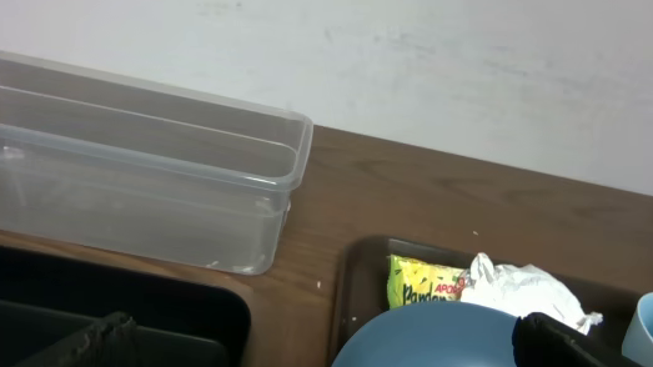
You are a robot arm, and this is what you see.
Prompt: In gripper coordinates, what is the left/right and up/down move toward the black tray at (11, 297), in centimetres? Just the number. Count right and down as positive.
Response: -20.8, 10.8

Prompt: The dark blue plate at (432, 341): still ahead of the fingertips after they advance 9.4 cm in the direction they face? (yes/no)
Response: Yes.

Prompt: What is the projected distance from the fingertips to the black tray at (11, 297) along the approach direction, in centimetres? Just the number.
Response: 13.7

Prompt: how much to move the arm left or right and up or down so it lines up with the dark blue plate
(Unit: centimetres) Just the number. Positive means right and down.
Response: 7.5, 14.5

